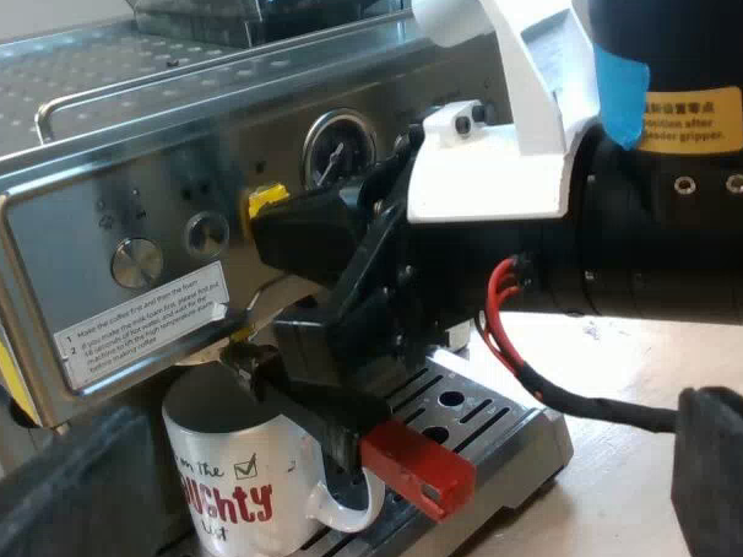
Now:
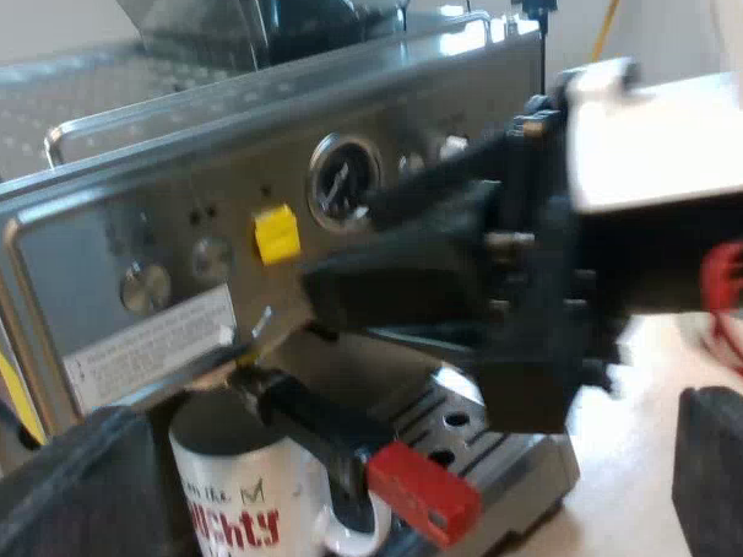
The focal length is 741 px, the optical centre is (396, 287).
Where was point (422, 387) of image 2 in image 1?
[417, 366]
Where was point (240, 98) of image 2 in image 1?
[234, 75]
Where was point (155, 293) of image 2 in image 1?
[147, 269]
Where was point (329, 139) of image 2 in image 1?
[323, 115]
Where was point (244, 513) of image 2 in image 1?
[237, 488]
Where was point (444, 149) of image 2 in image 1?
hidden
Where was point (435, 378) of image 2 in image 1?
[430, 358]
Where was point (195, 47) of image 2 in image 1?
[189, 24]
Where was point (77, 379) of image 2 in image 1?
[68, 354]
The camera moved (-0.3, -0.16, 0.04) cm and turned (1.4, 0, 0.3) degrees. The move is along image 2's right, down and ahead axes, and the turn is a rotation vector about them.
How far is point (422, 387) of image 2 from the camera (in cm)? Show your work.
In image 1: (417, 366)
Lens distortion: small
Corrected for the turn = (417, 366) rotated by (-1.4, 0, -0.3) degrees = (418, 384)
Parallax in x = 418 - 422 = -4 px, too small to triangulate
Depth ~ 58.1 cm
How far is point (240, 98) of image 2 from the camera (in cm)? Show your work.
In image 1: (234, 75)
Lens distortion: small
Corrected for the turn = (234, 75) rotated by (-1.4, 0, -0.3) degrees = (234, 95)
Parallax in x = 234 - 240 = -6 px, too small to triangulate
Depth ~ 31.2 cm
